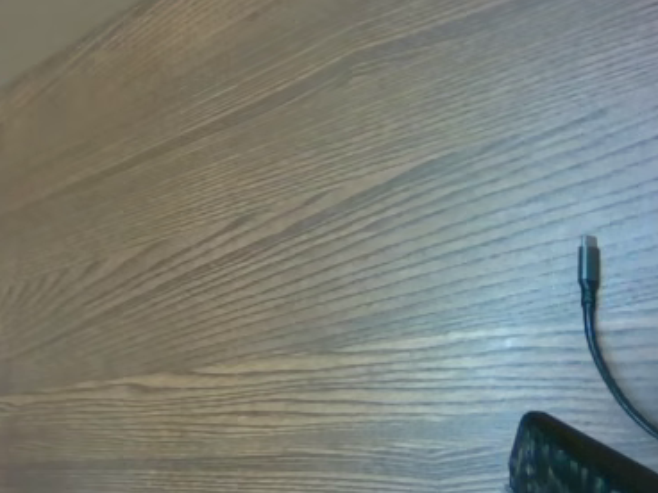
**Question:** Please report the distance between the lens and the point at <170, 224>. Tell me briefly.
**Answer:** The distance from the camera to the point at <170, 224> is 524 millimeters.

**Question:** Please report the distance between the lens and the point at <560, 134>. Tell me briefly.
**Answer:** The distance from the camera to the point at <560, 134> is 391 millimeters.

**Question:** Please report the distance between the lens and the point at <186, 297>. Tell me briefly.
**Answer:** The distance from the camera to the point at <186, 297> is 508 millimeters.

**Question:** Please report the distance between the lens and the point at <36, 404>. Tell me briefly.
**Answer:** The distance from the camera to the point at <36, 404> is 581 millimeters.

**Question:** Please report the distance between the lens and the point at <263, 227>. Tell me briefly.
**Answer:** The distance from the camera to the point at <263, 227> is 480 millimeters.

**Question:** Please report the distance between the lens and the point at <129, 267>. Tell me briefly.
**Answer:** The distance from the camera to the point at <129, 267> is 542 millimeters.

